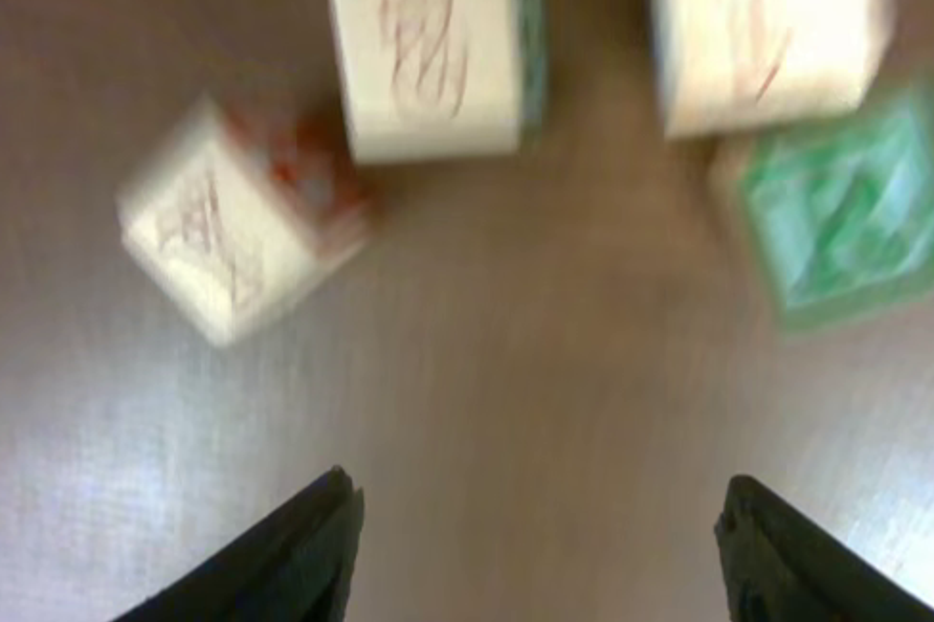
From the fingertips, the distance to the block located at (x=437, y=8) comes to 3 inches.
